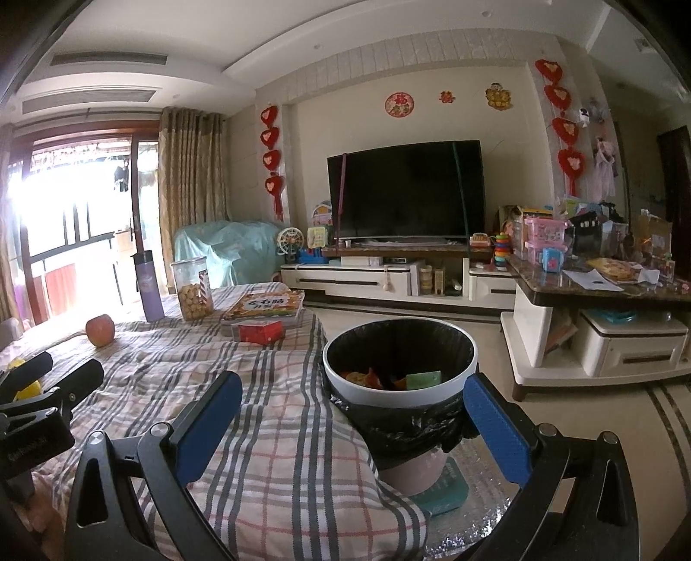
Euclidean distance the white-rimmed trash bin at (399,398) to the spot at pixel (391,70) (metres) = 2.32
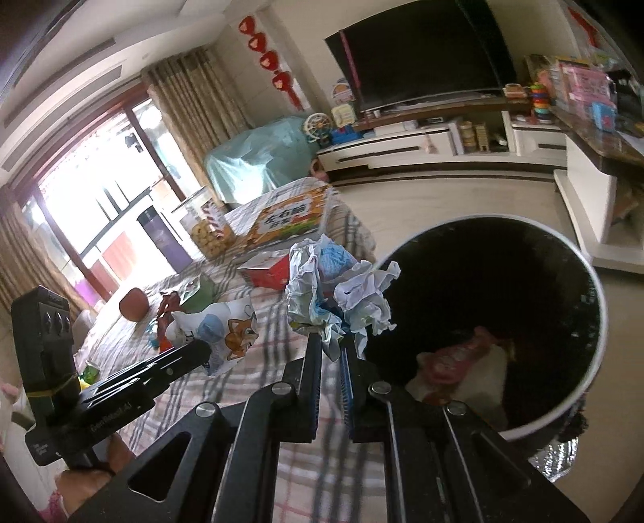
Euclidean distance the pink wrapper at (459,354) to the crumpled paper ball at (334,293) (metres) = 0.19
